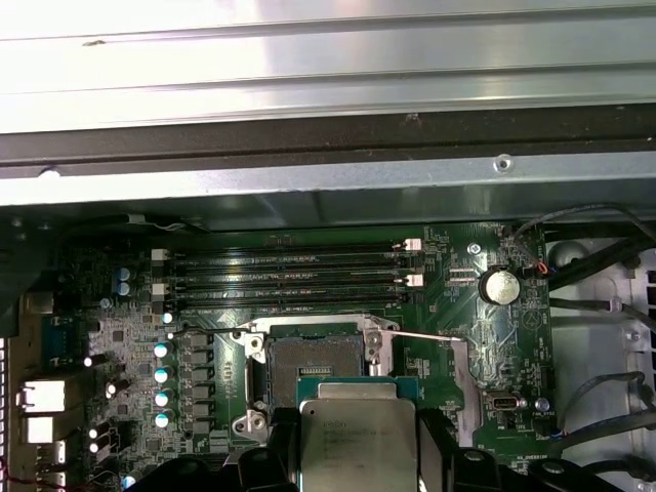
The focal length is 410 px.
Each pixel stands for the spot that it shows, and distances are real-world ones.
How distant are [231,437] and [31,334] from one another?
130 millimetres

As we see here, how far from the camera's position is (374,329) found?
0.790 feet

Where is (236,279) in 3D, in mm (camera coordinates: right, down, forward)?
(-55, 17, 249)

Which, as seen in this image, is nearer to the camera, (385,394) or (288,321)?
(385,394)

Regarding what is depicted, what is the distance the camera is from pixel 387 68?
0.278m

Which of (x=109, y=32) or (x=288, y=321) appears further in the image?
(x=109, y=32)

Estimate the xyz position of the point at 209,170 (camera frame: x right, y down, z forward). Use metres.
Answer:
(-0.029, -0.020, 0.101)

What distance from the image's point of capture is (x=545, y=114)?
99 mm

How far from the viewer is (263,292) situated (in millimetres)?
248

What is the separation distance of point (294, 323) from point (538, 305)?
147 millimetres

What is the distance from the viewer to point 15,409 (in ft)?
0.714

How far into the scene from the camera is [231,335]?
247 mm

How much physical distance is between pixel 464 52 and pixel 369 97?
0.238 ft

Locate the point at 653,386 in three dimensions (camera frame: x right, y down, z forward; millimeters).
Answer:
(201, 83, 247)

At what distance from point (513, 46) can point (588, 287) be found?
6.68 inches

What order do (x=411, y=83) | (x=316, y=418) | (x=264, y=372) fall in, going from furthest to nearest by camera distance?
1. (x=411, y=83)
2. (x=264, y=372)
3. (x=316, y=418)

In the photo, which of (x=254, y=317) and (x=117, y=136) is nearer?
(x=117, y=136)

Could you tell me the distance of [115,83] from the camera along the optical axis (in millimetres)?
285

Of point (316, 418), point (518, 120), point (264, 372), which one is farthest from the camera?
point (264, 372)

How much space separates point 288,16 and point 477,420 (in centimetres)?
29.2

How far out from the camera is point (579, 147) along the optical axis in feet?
0.327

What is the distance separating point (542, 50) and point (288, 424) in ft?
0.946

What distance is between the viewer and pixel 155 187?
0.102 meters
